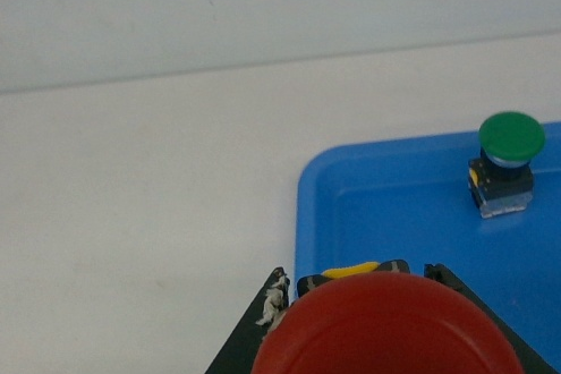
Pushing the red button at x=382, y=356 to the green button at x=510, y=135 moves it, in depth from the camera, farther
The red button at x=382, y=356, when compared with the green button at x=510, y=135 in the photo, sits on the left.
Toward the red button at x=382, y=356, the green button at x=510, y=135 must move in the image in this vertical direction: down.
